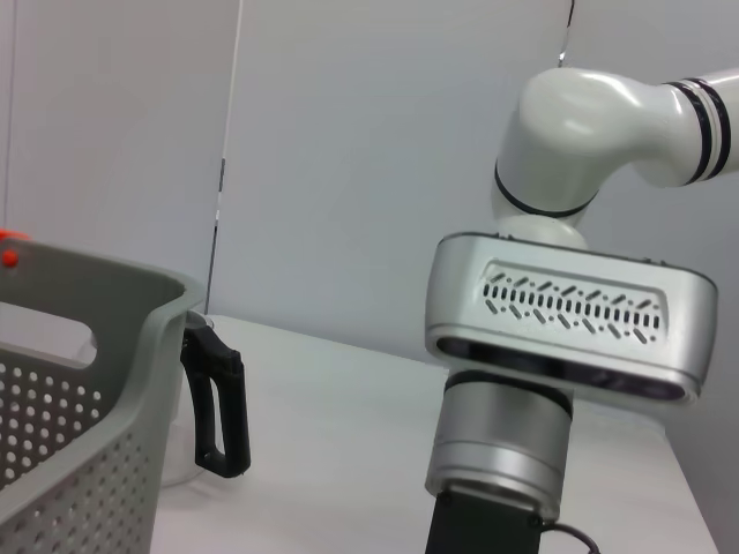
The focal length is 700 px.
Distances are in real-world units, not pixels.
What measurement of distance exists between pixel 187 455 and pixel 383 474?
0.164 m

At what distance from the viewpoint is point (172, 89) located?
2.717 ft

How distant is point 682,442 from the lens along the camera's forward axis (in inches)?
34.49

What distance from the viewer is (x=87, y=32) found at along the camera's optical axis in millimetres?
697

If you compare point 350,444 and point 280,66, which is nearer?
point 350,444

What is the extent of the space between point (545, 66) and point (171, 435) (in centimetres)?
57.7

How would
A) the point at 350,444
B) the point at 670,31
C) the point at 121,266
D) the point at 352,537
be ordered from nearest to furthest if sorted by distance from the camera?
the point at 121,266 → the point at 352,537 → the point at 350,444 → the point at 670,31

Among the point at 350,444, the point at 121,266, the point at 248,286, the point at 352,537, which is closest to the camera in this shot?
the point at 121,266

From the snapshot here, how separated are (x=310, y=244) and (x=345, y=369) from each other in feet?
0.600

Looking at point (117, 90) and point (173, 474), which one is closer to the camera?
point (173, 474)

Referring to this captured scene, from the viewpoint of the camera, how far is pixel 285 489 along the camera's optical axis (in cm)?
55.0

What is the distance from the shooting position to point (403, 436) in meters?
0.679

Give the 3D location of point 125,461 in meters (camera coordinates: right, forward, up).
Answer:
(-0.099, 0.297, -0.075)

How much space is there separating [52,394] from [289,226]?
1.802 ft

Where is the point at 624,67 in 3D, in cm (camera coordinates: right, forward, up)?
(29.9, 81.1, 24.5)

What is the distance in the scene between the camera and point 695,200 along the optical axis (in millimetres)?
816

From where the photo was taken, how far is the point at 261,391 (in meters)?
0.727

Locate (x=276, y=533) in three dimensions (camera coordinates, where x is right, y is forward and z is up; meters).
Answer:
(-0.059, 0.492, -0.175)

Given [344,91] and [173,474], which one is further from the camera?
[344,91]

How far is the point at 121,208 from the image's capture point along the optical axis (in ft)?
2.674

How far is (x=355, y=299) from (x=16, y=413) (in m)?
0.559

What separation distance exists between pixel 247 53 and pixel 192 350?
0.503m

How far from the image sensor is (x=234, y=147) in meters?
0.904
